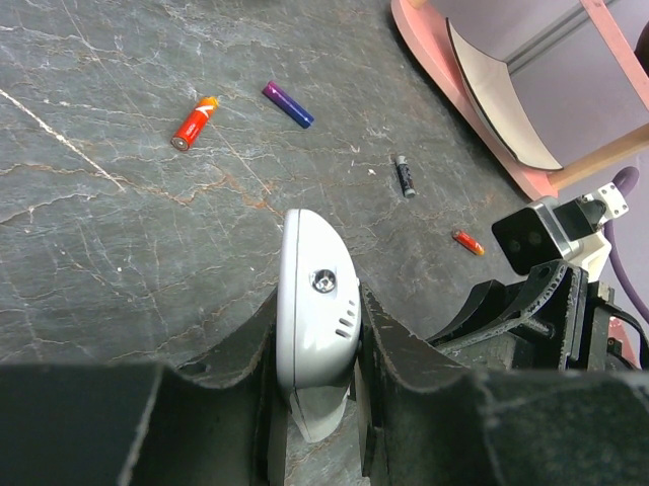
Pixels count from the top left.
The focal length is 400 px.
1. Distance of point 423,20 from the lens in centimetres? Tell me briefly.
The camera sees point 423,20 at a depth of 54.1 cm.
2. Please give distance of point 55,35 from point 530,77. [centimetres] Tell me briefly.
In the real scene, point 55,35 and point 530,77 are separated by 82.3 cm, point to point.
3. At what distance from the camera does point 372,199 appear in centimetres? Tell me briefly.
In camera coordinates, point 372,199 has a depth of 33.0 cm.
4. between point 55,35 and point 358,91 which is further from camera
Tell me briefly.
Of point 55,35 and point 358,91, the camera is farther from point 358,91.
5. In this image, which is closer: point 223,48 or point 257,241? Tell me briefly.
Between point 223,48 and point 257,241, the one more in the foreground is point 257,241.
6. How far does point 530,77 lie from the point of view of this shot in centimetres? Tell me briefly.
Point 530,77 appears at a camera distance of 78.2 cm.
